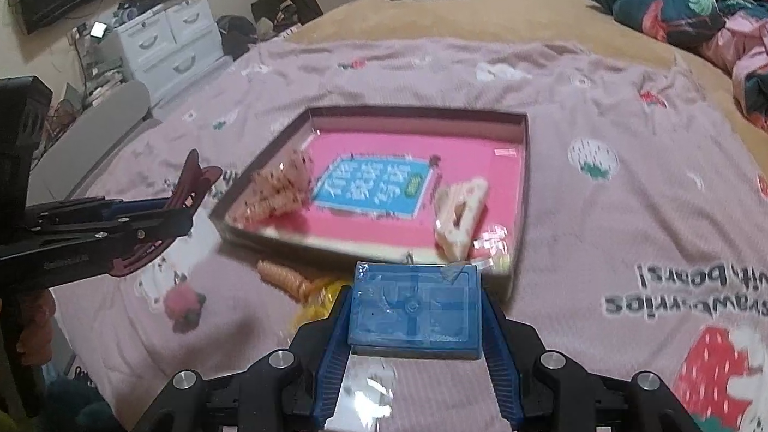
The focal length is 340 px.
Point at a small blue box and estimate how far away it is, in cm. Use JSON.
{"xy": [406, 311], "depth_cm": 10.3}
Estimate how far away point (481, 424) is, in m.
0.178
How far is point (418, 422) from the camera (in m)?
0.186
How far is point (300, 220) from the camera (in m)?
0.336
